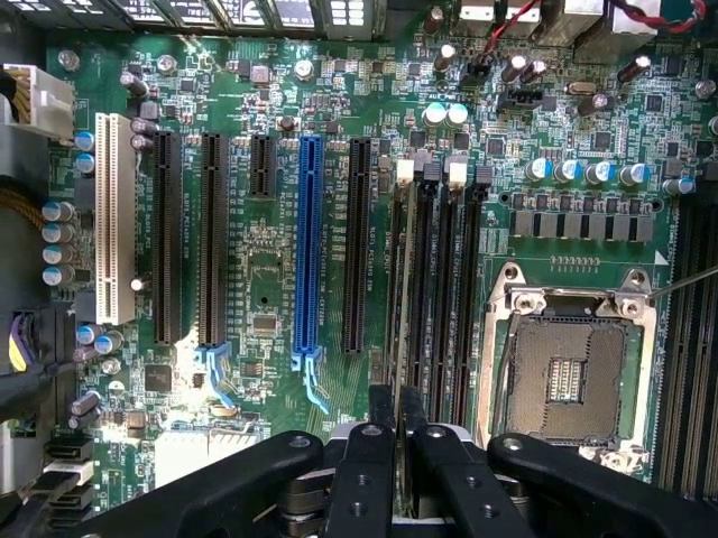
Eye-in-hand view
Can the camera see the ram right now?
Yes
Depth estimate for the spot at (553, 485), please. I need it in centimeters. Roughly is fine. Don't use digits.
Nine centimetres
